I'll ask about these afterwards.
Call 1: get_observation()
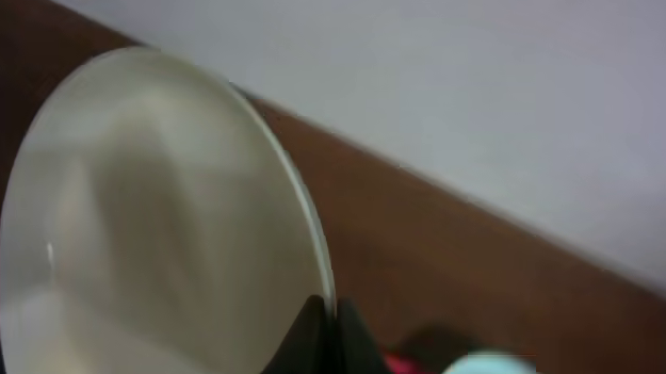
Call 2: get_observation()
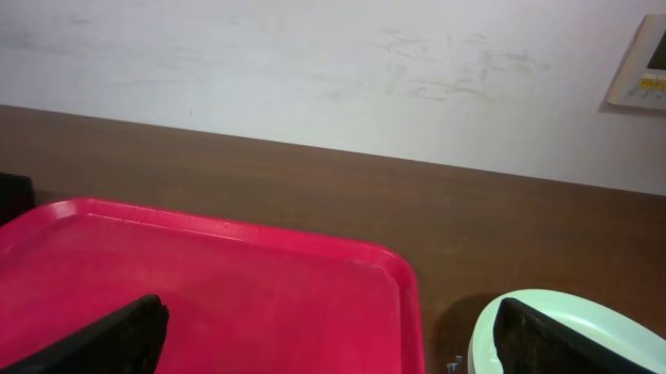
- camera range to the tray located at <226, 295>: 31.0 cm.
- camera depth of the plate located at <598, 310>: 28.7 cm.
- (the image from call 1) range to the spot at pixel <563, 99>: 39.7 cm.
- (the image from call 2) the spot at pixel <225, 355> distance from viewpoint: 26.0 cm.
